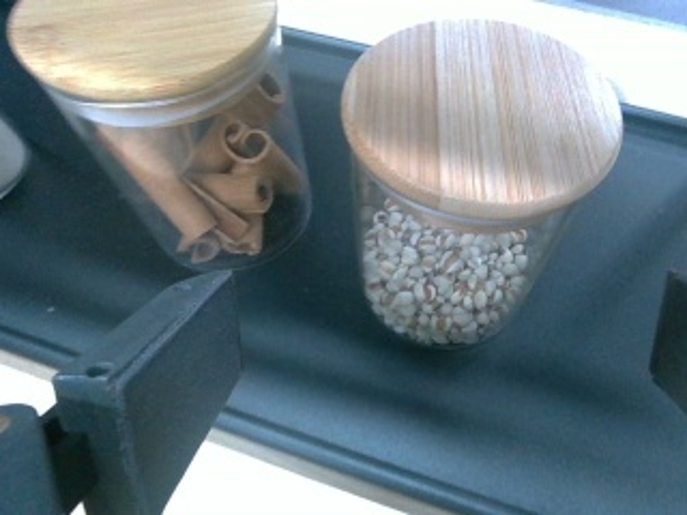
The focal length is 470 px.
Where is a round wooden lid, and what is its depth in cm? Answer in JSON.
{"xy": [117, 50], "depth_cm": 11.4}
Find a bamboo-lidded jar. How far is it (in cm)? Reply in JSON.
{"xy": [484, 125], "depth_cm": 10.6}
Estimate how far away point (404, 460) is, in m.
0.148
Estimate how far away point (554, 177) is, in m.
0.100
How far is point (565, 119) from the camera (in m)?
0.108
